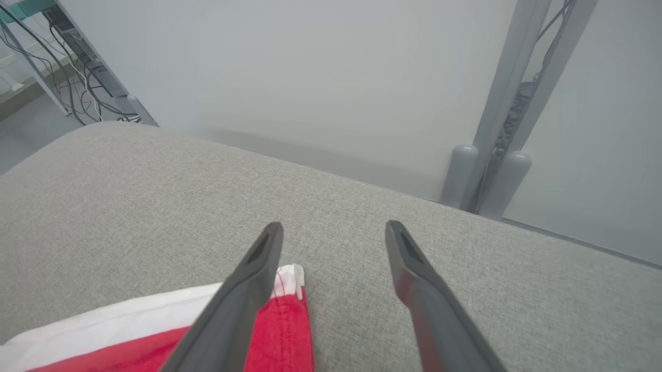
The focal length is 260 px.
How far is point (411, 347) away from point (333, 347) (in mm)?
45

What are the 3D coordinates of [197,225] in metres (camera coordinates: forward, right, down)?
(0.246, -0.129, 0.018)

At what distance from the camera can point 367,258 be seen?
189 mm

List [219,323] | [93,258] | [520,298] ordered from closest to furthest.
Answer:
[219,323] < [520,298] < [93,258]

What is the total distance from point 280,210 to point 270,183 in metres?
0.048

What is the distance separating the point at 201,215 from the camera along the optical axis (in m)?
0.256

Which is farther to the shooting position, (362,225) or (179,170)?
(179,170)

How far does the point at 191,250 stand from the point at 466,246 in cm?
22.5

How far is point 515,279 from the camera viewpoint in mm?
162

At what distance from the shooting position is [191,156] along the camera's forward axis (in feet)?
1.073

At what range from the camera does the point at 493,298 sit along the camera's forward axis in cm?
15.5

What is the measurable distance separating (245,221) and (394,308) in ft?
0.499

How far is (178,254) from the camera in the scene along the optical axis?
223 mm

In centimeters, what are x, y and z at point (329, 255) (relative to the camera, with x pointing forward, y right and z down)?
(19.7, -0.1, 3.8)

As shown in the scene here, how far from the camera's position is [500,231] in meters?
0.190

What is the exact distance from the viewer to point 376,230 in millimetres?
207

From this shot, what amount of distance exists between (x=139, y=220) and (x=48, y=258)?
103 millimetres

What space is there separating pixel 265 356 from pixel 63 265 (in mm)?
246

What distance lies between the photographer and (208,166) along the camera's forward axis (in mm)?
316

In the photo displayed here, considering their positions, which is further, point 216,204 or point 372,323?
point 216,204

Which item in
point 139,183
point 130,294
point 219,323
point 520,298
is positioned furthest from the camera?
point 139,183

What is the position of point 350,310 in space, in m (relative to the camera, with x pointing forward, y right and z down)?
(0.163, 0.012, 0.067)

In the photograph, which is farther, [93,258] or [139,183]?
[139,183]
